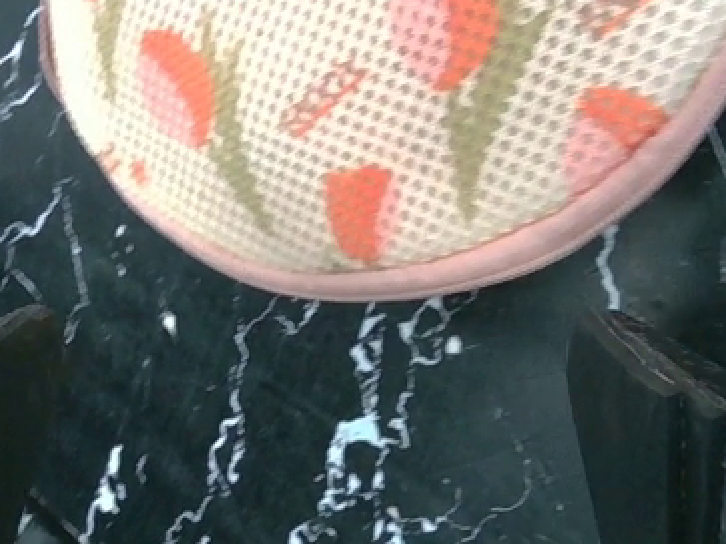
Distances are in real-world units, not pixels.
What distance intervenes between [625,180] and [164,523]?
0.201 metres

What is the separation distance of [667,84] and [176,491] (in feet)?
0.672

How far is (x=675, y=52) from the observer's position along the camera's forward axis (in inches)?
5.73

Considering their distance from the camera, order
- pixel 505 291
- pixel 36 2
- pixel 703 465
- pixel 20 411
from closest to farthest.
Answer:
pixel 703 465, pixel 20 411, pixel 505 291, pixel 36 2

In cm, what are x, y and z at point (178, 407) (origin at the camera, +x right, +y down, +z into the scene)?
(-5.9, 4.3, 27.7)

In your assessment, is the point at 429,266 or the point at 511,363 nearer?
the point at 429,266

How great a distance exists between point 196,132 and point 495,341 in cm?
8.9

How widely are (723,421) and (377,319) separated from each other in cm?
14.6

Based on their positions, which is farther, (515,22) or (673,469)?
(515,22)

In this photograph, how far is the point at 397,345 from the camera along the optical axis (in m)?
0.233

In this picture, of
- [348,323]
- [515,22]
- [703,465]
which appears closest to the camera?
[703,465]

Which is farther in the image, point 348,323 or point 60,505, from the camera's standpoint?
point 60,505

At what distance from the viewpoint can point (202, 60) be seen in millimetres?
190

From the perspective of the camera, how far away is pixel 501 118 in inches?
6.27

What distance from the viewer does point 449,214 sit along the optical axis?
0.169 meters

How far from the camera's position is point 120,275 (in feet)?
0.925

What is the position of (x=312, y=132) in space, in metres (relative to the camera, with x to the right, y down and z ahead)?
(-0.011, -0.029, 0.179)

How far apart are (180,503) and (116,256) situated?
0.083 m

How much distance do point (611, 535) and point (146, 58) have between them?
0.142 m

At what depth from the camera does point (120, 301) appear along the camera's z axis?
0.284 metres

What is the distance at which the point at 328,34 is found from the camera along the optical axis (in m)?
0.173

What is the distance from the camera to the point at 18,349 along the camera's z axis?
0.127 meters

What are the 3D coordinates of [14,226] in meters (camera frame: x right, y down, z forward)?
(-0.124, -0.016, 0.305)
